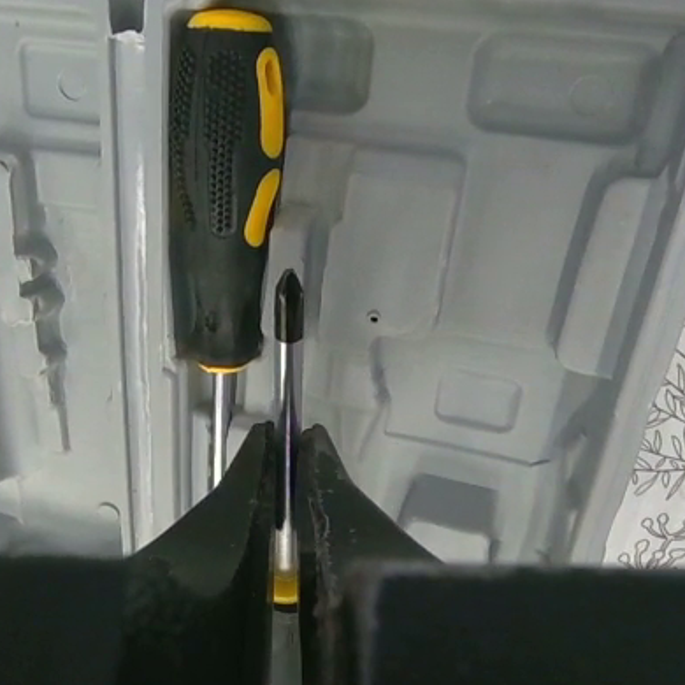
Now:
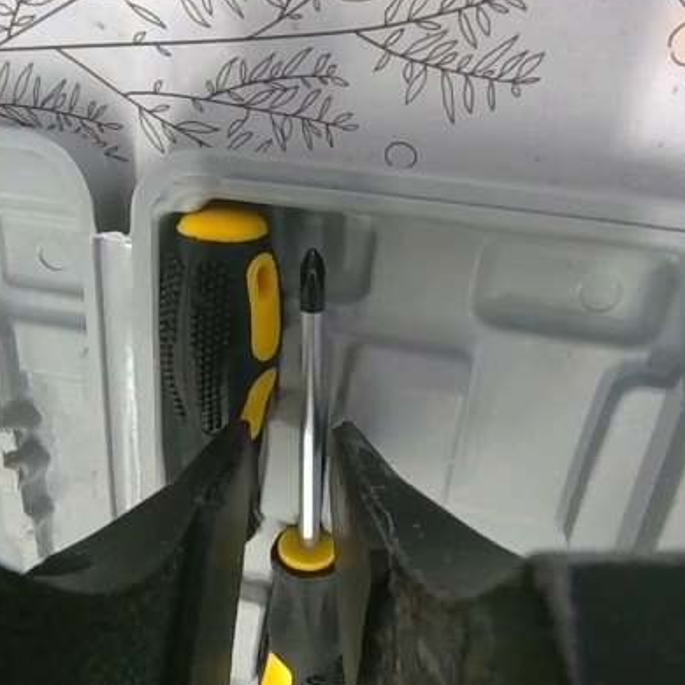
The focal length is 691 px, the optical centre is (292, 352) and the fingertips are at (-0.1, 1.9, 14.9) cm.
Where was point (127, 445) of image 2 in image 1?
[136, 261]
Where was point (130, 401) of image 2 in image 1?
[140, 213]
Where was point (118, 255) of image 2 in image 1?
[131, 59]
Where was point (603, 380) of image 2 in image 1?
[592, 180]
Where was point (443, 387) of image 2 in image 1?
[437, 187]
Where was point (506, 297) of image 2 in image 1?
[500, 102]
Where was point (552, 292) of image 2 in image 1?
[544, 96]
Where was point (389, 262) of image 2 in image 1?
[388, 64]
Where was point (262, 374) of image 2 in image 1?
[267, 175]
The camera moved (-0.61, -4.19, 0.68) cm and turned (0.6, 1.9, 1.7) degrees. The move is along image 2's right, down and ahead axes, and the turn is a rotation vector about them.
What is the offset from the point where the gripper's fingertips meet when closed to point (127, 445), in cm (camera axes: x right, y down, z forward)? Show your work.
Same point in image 1: (136, 261)
Lens distortion: small
Without the rotation = (136, 261) rotated by (-0.6, -1.9, -1.7) degrees = (109, 273)
Shift in y = 273 - 445 = -172 px
Pixels from centre = 273 - 352 = -79 px
Depth = (focal length × move down - pixels from centre × move ahead) / shift = (691 × (-4.19) - (-79) × 0.68) / (-172) = (-2895.29 - (-53.72)) / (-172) = -2841.57 / (-172) = 16.5 cm
Right of the camera = (x - centre x) × depth / focal length = (127 - 292) × 16.5 / 691 = -3.9 cm
Down from the camera = (y - centre y) × depth / focal length = (445 - 352) × 16.5 / 691 = 2.2 cm
Offset = (right, down, depth) - fingertips = (-3.9, 2.2, 16.5) - (-0.1, 1.9, 14.9) = (-3.8, 0.3, 1.6) cm
Between the fingers? maybe
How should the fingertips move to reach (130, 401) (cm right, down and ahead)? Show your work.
Same point in image 1: (140, 213)
Lens distortion: small
Without the rotation = (140, 213) rotated by (-0.6, -1.9, -1.7) degrees = (112, 224)
Shift in y = 224 - 401 = -177 px
Pixels from centre = 224 - 352 = -128 px
Depth = (focal length × move down - pixels from centre × move ahead) / shift = (691 × (-4.19) - (-128) × 0.68) / (-177) = (-2895.29 - (-87.04)) / (-177) = -2808.25 / (-177) = 15.9 cm
Right of the camera = (x - centre x) × depth / focal length = (130 - 292) × 15.9 / 691 = -3.7 cm
Down from the camera = (y - centre y) × depth / focal length = (401 - 352) × 15.9 / 691 = 1.1 cm
Offset = (right, down, depth) - fingertips = (-3.7, 1.1, 15.9) - (-0.1, 1.9, 14.9) = (-3.6, -0.8, 1.0) cm
Between the fingers? maybe
